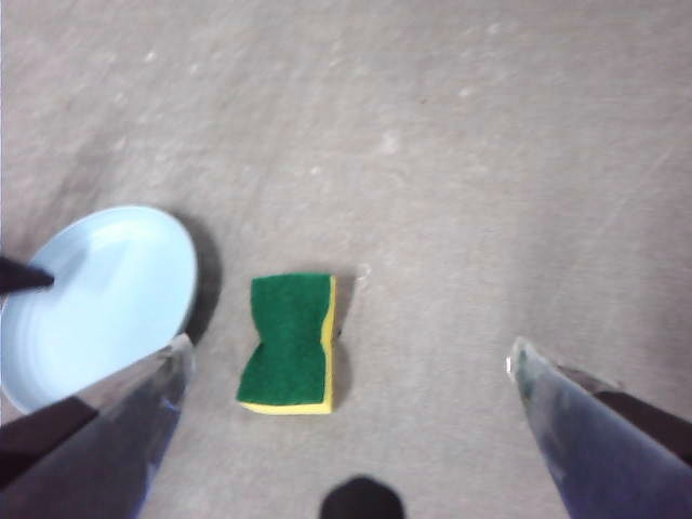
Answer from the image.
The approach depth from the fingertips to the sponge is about 0.18 meters.
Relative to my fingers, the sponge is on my left.
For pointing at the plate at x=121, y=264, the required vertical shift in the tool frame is down.
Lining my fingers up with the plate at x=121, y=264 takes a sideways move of 0.22 meters left.
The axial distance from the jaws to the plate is 0.32 meters.
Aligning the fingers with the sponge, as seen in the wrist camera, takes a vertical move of 0.13 meters down.
